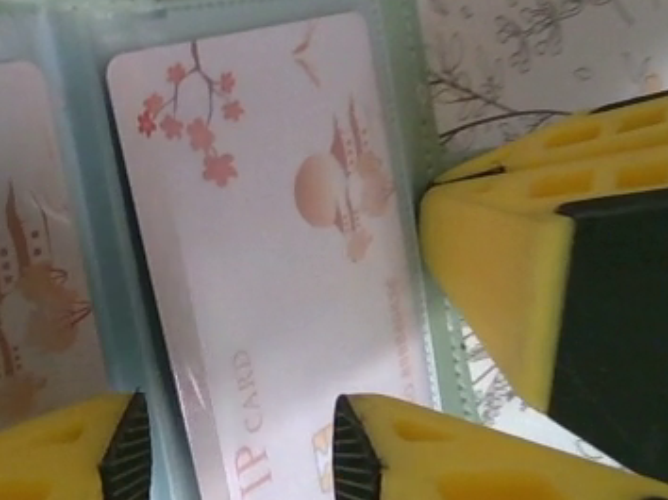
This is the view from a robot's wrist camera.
Prompt: Longest side of the pale pink credit card near (250,129) — how long?
Response: 82 millimeters

